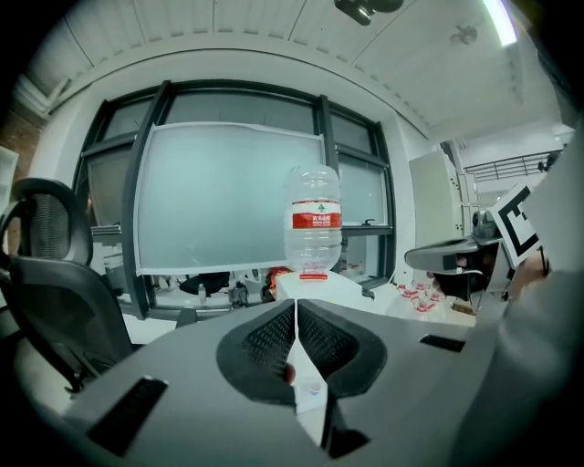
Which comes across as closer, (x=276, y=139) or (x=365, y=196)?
(x=276, y=139)

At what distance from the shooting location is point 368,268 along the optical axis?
1757 mm

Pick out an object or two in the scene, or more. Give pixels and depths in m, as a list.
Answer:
- bottle (315, 220): 0.463 m

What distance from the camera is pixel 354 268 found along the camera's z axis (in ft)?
6.03

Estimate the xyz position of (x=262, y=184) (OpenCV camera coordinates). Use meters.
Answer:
(-0.226, -0.369, 1.015)

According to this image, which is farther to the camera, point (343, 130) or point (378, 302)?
point (343, 130)

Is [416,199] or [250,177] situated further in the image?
[416,199]

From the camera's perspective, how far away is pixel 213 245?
91.8cm

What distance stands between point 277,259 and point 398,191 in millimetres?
1548

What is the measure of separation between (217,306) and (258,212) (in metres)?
0.86

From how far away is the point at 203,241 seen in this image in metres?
0.89

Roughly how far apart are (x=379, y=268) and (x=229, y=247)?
1.76m

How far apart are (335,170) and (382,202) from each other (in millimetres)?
813

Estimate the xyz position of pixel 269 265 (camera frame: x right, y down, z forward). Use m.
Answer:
(-0.173, 0.263, 1.054)

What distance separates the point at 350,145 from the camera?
4.497ft

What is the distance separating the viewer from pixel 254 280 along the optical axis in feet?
3.79

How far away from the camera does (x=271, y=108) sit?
42.13 inches

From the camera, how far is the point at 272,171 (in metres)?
1.04
